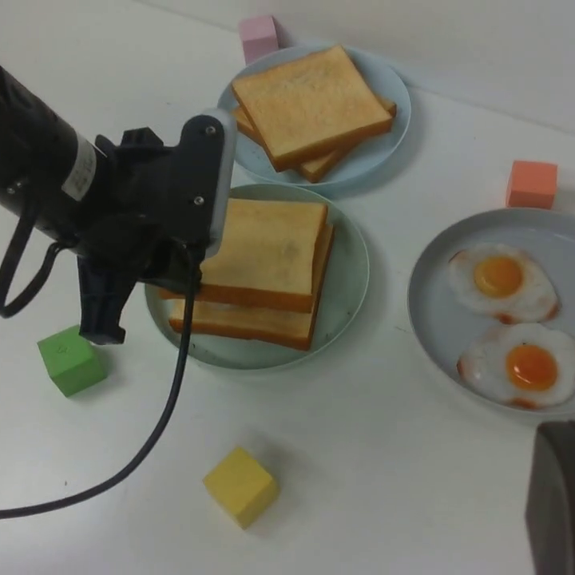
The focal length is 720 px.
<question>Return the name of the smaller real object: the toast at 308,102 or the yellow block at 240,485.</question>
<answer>The yellow block</answer>
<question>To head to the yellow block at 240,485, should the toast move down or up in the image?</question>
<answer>Down</answer>
